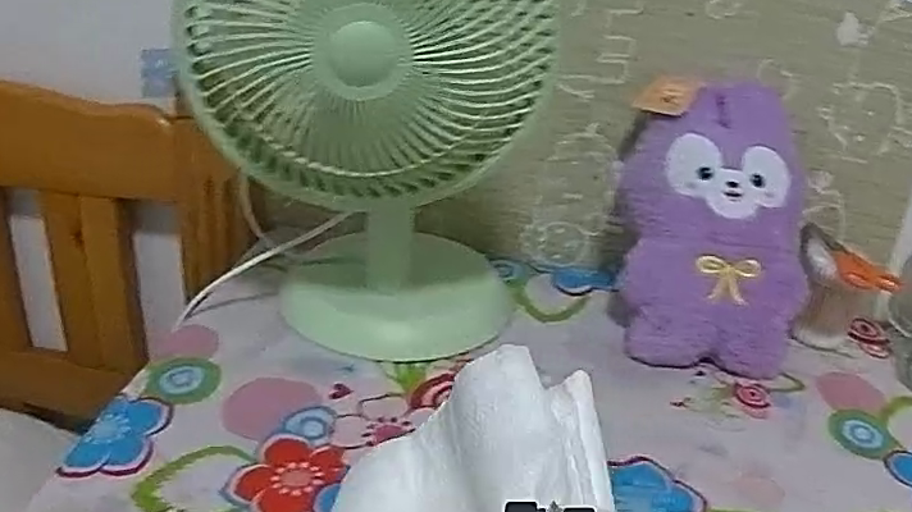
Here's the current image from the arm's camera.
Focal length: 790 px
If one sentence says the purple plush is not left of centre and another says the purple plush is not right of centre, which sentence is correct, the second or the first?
the first
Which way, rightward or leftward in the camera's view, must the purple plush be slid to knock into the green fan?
leftward
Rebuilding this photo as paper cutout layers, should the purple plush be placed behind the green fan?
yes
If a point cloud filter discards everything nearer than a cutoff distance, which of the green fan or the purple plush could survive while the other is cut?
the purple plush
